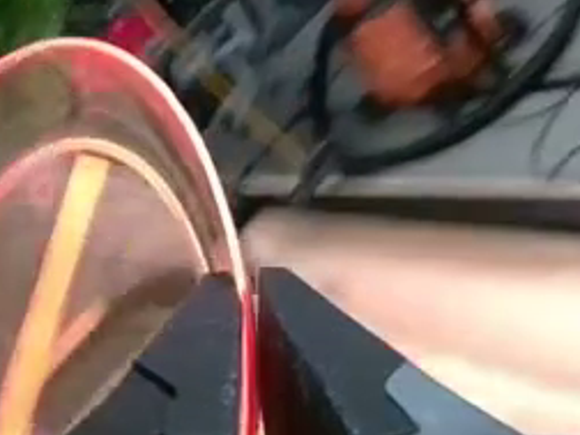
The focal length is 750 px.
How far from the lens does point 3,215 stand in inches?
6.52

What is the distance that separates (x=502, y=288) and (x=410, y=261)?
0.091 meters

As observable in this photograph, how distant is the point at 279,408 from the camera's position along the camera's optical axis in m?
0.088

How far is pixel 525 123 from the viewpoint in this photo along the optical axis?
96.43 inches

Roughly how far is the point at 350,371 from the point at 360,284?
0.494 metres

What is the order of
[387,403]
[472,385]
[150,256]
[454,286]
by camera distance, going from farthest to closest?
[454,286] > [472,385] > [150,256] > [387,403]

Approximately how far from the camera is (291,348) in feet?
0.272

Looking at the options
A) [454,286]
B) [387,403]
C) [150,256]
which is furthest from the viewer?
[454,286]

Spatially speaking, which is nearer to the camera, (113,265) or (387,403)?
(387,403)

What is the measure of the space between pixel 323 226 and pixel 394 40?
205.4 cm

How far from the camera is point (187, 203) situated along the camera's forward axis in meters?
0.132

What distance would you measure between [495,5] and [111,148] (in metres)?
3.204

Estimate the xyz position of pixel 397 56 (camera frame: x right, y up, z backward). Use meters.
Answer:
(0.356, 0.555, -2.633)

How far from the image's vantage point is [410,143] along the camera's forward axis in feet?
9.005

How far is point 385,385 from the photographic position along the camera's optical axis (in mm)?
74

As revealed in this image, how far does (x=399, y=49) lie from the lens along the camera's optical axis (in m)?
2.615

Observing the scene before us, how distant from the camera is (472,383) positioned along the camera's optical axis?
43.2cm

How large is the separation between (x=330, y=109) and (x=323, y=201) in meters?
2.739

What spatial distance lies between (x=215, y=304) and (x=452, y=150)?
101.14 inches

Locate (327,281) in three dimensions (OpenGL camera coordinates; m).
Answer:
(0.027, -0.049, -0.597)

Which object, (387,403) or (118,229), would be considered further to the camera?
(118,229)

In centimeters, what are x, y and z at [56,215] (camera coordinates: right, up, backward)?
(-5.0, 0.0, -15.6)

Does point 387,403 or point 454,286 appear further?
point 454,286
